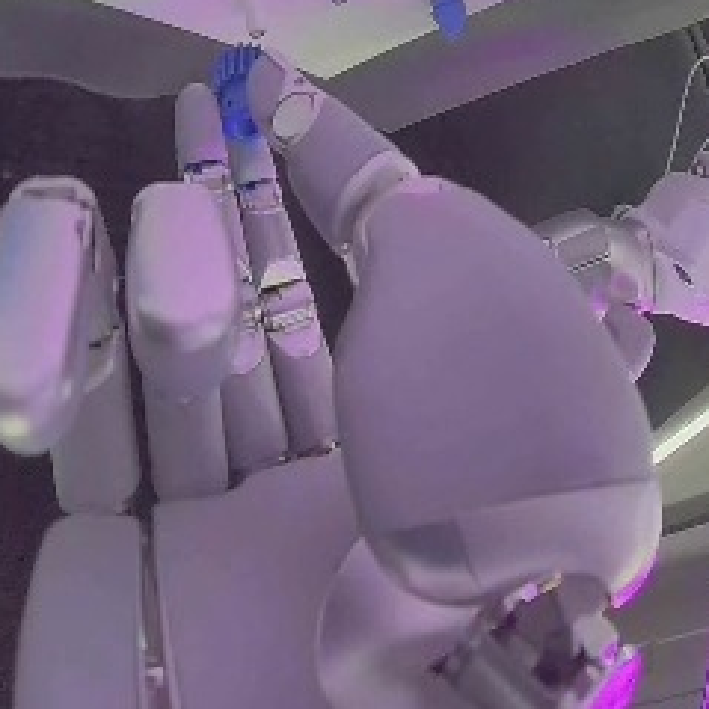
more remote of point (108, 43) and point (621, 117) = point (621, 117)
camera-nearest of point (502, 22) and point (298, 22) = point (298, 22)
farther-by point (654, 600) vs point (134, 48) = 1986 mm
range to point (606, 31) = 358 mm
